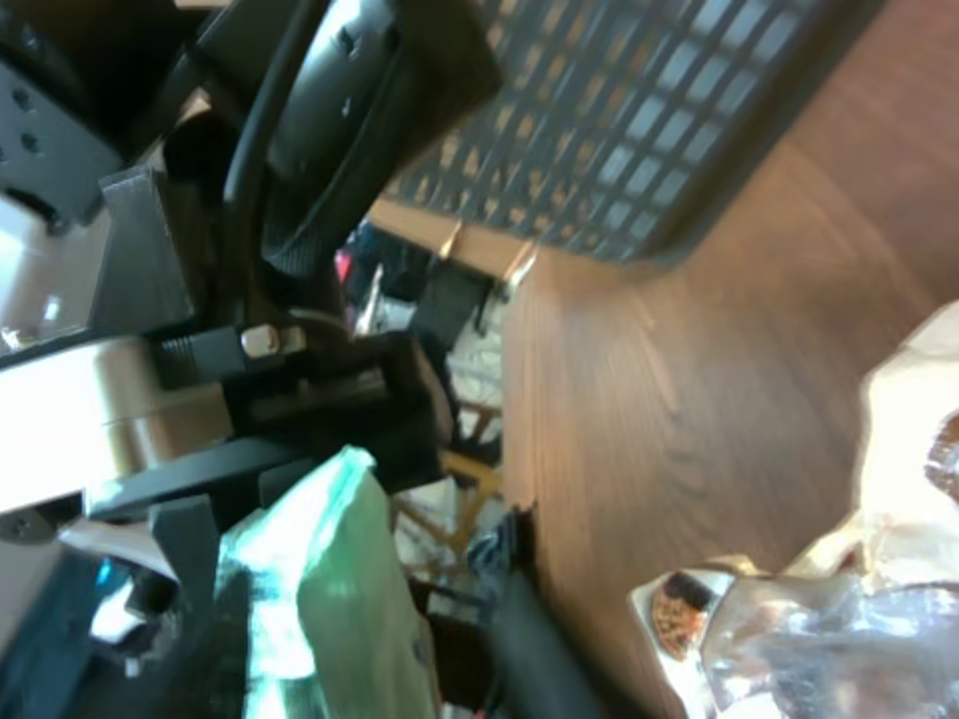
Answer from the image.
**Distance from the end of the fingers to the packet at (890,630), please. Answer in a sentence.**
Measured from the fingertips, the packet at (890,630) is 23.1 cm away.

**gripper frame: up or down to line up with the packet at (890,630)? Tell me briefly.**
It's down in the gripper's frame.

